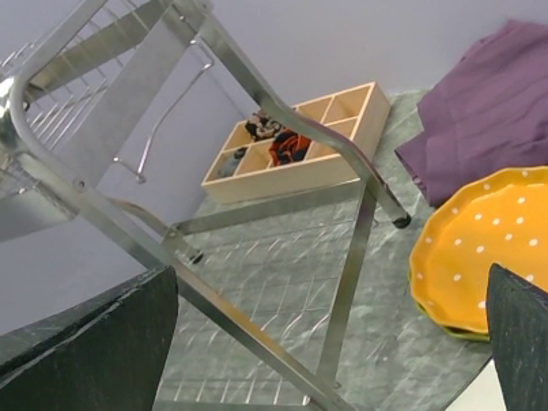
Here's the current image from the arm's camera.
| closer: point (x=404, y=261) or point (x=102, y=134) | Point (x=102, y=134) |
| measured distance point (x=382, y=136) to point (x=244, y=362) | 38.8 cm |
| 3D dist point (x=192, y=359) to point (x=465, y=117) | 48.6 cm |
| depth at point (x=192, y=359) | 74.3 cm |
